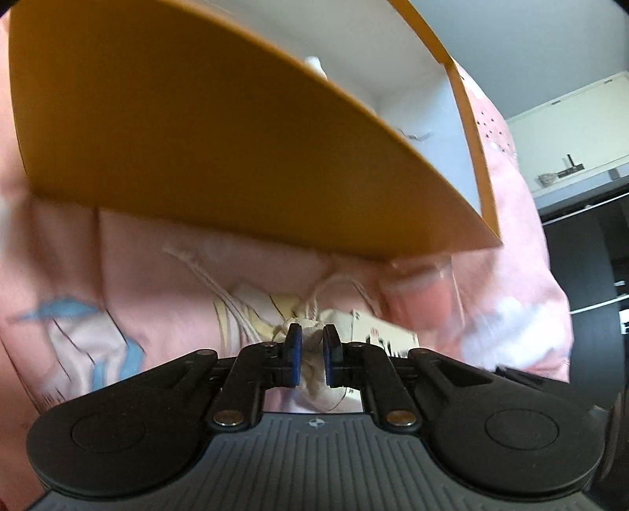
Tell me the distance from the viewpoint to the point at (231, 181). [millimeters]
From where the picture was taken, the point at (231, 181) is about 97mm away.

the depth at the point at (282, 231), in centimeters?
From where the picture was taken, the point at (282, 231) is about 15.9cm away.

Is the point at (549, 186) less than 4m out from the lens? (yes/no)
Yes

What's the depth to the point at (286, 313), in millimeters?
The point at (286, 313) lies at roughly 177mm from the camera.

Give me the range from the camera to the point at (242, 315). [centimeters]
In camera coordinates, the point at (242, 315) has a depth of 15.4cm.

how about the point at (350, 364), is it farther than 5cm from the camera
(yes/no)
Yes

